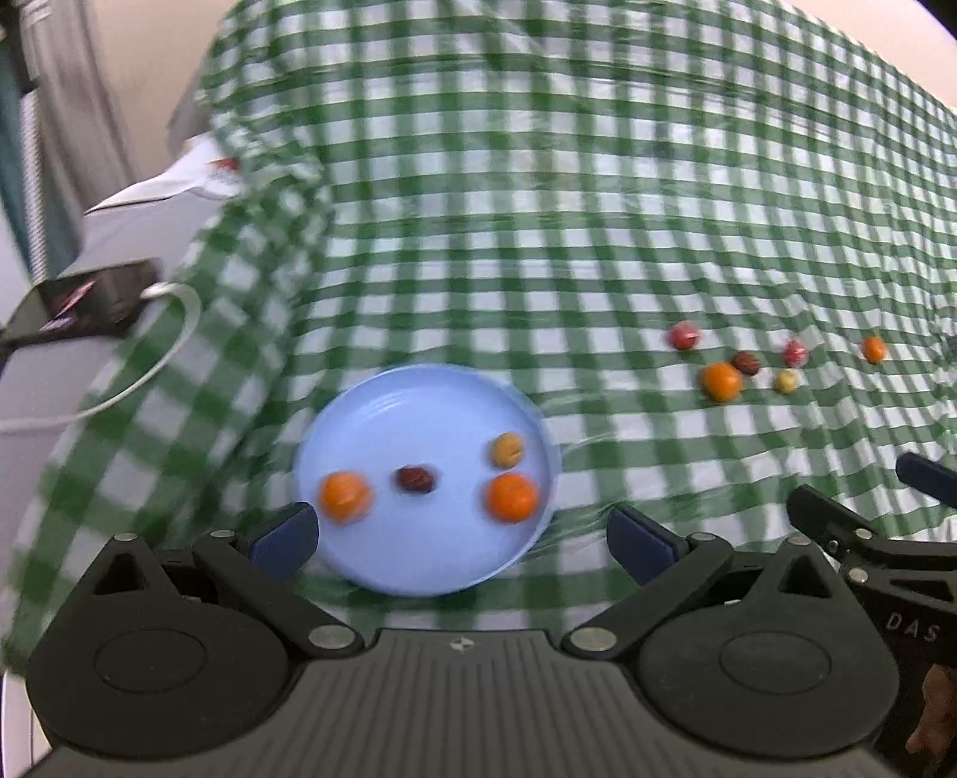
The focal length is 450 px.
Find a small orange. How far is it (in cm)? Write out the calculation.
Position in the image: (509, 495)
Edges: (488, 486), (535, 509)
Size in the image = sqrt((535 - 488)^2 + (509 - 486)^2) = 52 px
Physical size ≈ 3.9 cm
Depth = focal length * physical size / size in the image = 450 * 3.9 / 52 = 33.8 cm
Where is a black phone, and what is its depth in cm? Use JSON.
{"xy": [91, 303], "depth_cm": 24.5}
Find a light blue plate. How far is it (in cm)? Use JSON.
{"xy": [440, 417], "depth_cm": 37.8}
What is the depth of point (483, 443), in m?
0.363
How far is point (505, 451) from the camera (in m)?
0.343
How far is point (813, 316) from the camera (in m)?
0.457
